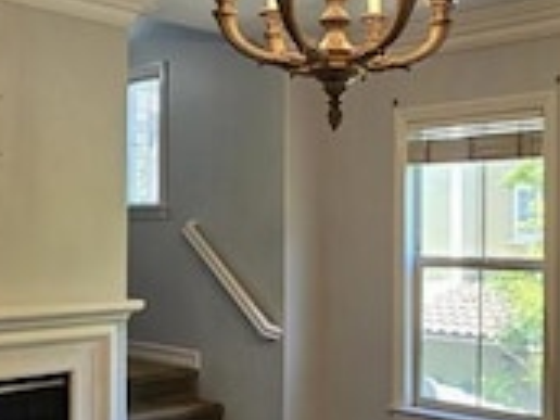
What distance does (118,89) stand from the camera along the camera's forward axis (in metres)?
3.94

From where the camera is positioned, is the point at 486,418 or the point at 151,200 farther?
the point at 151,200

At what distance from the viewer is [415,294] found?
14.4 feet

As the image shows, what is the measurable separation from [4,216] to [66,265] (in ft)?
1.05

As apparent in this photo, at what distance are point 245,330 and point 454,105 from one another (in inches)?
62.8

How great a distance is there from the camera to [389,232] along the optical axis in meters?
4.46

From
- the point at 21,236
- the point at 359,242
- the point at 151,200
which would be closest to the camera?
the point at 21,236

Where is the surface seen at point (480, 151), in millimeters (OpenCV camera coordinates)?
(917, -264, 4125)

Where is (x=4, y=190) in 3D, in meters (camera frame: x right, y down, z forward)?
(-1.01, -0.07, 3.58)

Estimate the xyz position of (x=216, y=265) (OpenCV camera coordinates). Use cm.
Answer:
(-31, 29, 492)

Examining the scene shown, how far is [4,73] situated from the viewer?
3.59 meters

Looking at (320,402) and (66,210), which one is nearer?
(66,210)

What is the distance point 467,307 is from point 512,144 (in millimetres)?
790

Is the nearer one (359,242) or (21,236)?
(21,236)

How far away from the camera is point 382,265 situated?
4.48 m

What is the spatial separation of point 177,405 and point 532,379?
75.9 inches

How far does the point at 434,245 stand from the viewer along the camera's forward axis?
4.37m

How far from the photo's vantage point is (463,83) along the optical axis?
165 inches

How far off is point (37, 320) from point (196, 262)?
65.4 inches

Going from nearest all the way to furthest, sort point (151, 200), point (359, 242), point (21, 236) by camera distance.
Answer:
point (21, 236) → point (359, 242) → point (151, 200)

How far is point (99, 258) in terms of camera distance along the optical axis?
385 centimetres

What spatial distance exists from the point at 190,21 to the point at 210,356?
178 centimetres

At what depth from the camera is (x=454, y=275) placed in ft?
14.1
